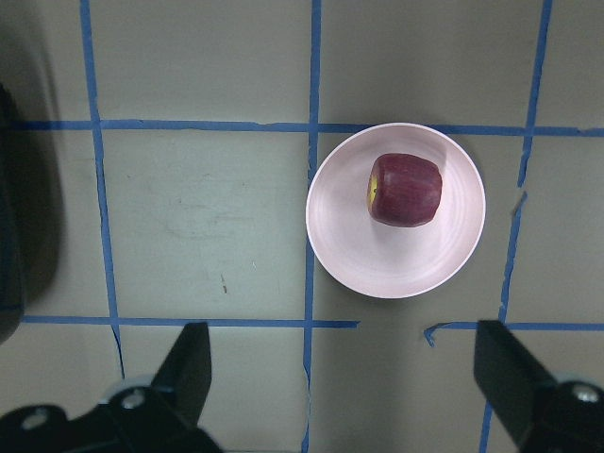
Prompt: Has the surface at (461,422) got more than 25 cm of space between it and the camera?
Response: yes

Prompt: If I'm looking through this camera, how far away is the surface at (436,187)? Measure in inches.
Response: approximately 16.9 in

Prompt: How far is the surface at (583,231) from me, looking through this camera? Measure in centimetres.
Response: approximately 52.0 cm

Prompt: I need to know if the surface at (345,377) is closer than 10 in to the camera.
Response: no

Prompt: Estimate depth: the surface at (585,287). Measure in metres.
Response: approximately 0.538 m

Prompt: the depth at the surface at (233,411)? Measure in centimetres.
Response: approximately 57.8 cm

